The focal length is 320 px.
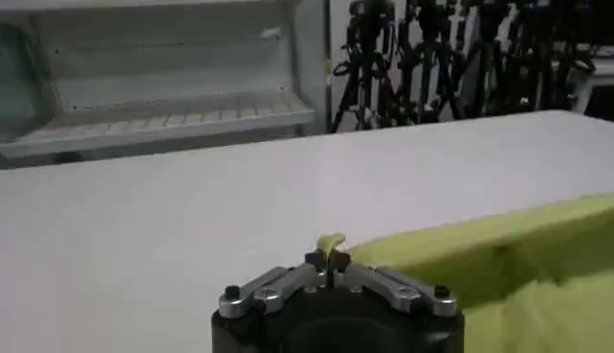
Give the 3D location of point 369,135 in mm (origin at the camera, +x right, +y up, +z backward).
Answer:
(121, 88, -622)

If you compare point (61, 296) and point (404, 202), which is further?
point (404, 202)

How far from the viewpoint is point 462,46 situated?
143.6 centimetres

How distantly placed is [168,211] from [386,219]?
0.906 ft

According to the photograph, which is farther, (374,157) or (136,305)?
(374,157)

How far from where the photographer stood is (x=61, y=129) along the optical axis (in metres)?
0.996

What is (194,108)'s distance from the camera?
44.90 inches

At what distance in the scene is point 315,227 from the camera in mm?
366

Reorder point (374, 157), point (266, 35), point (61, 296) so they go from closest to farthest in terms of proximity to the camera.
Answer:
1. point (61, 296)
2. point (374, 157)
3. point (266, 35)

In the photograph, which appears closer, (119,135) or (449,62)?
(119,135)

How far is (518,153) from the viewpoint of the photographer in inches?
20.58

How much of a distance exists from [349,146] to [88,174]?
0.446 metres

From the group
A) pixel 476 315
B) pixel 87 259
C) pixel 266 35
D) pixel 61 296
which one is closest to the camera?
pixel 476 315

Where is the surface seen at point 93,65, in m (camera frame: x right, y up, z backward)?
(-0.796, 0.426, -1.164)

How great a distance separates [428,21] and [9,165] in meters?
1.472

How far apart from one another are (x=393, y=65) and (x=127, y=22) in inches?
39.77

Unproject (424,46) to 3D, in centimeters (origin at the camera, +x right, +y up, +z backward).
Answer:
(46.2, 53.2, -124.8)

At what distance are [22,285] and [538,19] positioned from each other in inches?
71.30

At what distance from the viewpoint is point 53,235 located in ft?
1.221

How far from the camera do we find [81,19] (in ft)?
3.618

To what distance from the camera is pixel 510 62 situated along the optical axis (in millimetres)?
1309

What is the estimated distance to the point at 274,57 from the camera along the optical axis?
1302mm

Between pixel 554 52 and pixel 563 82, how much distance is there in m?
0.144
